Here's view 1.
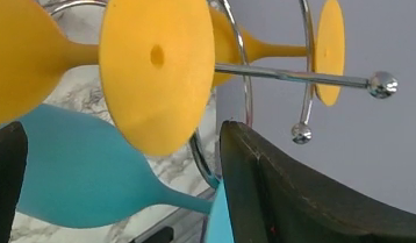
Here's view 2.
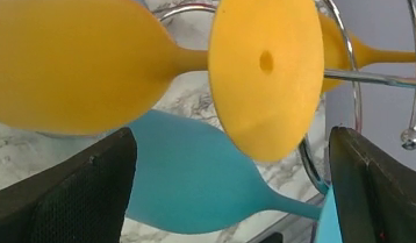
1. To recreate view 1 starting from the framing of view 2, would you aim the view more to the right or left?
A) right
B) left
A) right
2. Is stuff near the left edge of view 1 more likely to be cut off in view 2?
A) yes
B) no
B) no
